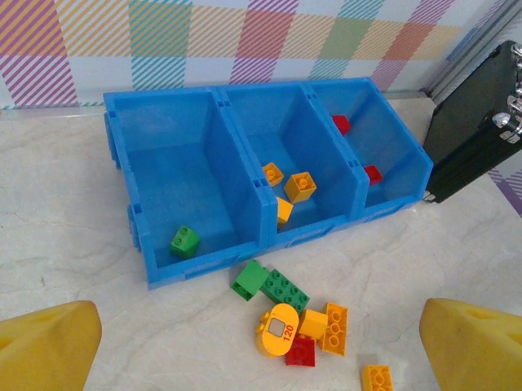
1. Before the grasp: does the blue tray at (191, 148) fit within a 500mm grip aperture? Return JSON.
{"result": true}
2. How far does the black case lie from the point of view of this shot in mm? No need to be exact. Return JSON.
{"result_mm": 506}
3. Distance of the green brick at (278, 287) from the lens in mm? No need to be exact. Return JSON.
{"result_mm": 434}
